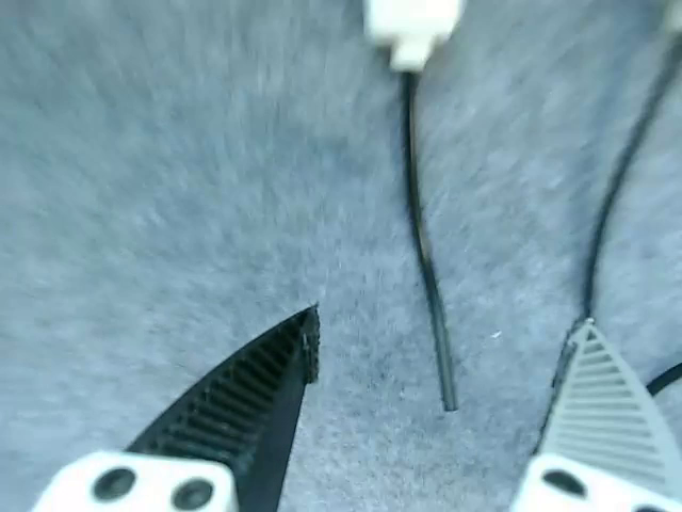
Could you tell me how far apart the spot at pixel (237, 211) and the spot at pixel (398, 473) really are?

approximately 5.5 in

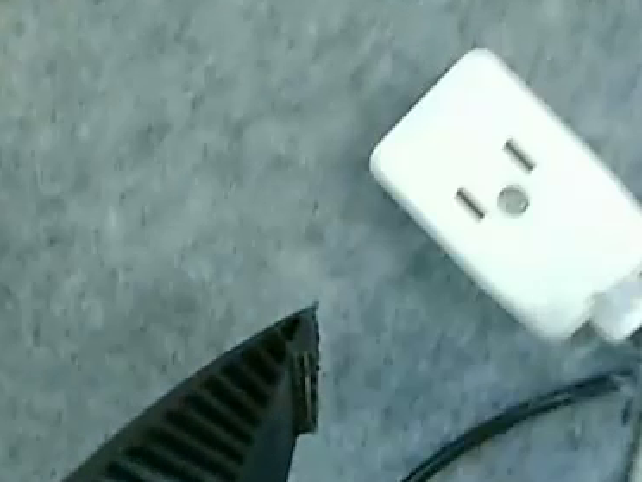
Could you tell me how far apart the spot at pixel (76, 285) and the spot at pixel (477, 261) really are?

approximately 3.8 in

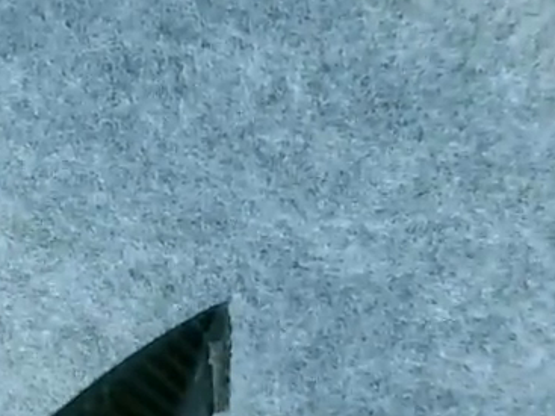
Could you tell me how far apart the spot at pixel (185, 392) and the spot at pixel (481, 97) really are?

approximately 3.3 in

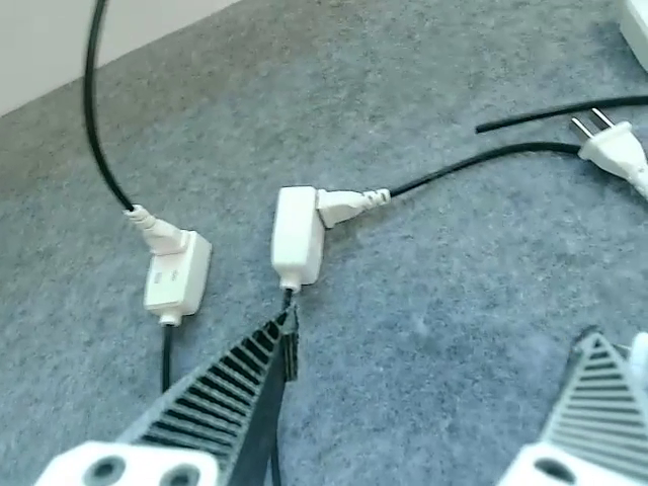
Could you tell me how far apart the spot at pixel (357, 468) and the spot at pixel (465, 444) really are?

approximately 1.8 in

